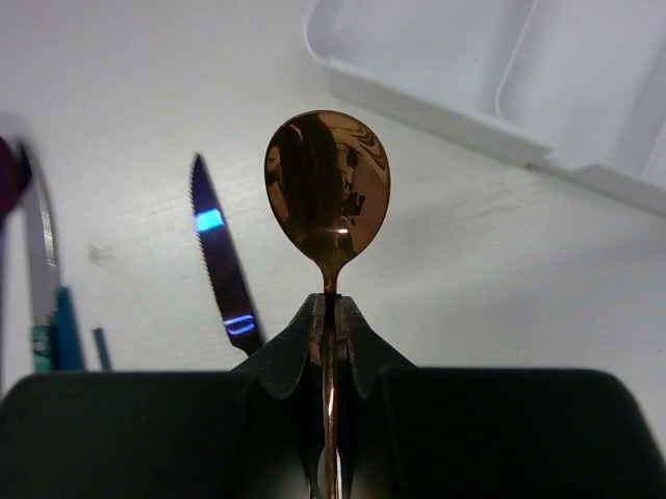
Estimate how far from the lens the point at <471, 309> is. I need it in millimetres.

233mm

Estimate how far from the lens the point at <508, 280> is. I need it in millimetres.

232mm

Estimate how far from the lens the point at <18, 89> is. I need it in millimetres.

255mm

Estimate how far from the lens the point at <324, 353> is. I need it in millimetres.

94mm

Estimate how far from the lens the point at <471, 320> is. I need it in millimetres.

233mm

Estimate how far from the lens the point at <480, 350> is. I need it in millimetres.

233mm

